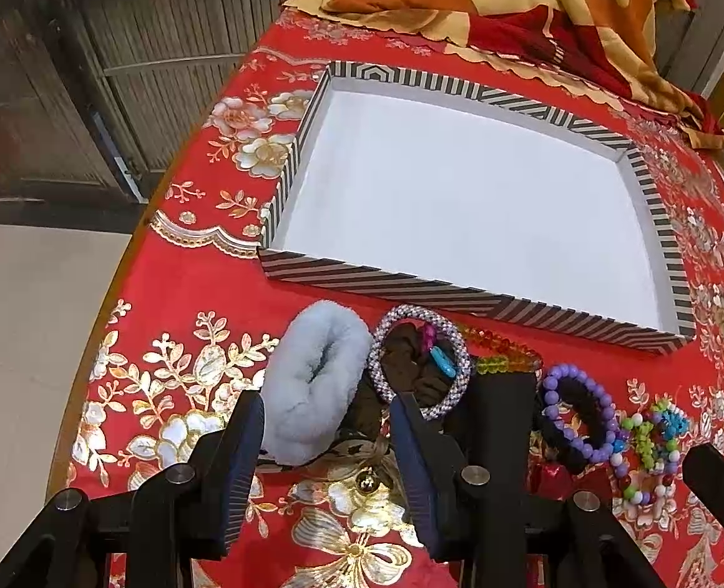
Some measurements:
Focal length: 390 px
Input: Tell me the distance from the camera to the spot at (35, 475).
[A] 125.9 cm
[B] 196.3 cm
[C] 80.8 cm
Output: [C]
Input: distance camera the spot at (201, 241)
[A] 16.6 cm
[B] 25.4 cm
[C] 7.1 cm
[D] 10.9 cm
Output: [B]
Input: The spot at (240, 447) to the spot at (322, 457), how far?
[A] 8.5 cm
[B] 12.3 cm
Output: [B]
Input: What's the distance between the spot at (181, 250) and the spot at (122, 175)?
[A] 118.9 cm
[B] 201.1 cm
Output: [A]
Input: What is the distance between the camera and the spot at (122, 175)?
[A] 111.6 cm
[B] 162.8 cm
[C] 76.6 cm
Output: [A]
